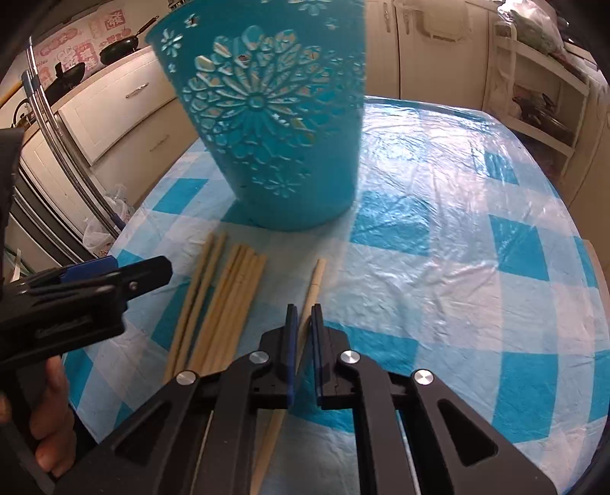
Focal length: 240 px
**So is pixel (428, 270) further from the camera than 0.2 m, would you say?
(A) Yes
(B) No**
B

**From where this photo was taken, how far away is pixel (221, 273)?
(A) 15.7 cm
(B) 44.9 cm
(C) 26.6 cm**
A

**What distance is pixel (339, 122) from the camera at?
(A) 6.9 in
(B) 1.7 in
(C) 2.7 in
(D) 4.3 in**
D

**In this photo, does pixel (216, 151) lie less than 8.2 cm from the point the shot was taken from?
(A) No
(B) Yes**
A

